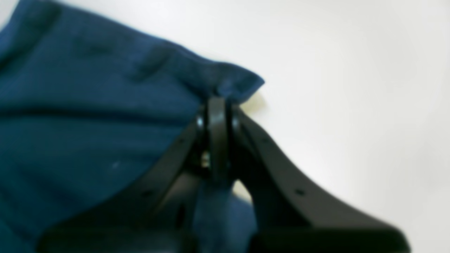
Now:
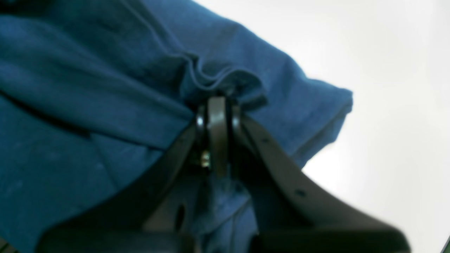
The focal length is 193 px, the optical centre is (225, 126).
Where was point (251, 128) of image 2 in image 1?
on the gripper
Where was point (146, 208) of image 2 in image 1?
on the gripper
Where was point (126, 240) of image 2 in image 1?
on the gripper
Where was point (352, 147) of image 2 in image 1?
hidden
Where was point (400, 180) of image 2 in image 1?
out of view
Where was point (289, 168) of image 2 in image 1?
on the gripper
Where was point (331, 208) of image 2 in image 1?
on the gripper
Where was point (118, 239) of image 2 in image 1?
on the gripper
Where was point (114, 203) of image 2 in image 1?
on the gripper
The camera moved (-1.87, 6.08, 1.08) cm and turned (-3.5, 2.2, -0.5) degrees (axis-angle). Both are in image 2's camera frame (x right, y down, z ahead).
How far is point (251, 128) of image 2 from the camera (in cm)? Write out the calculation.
Match in image 1: it moves with the camera, so can't triangulate
Depth: about 9.0 cm
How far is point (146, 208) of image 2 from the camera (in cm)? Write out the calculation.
Match in image 1: it moves with the camera, so can't triangulate
Depth: about 5.0 cm
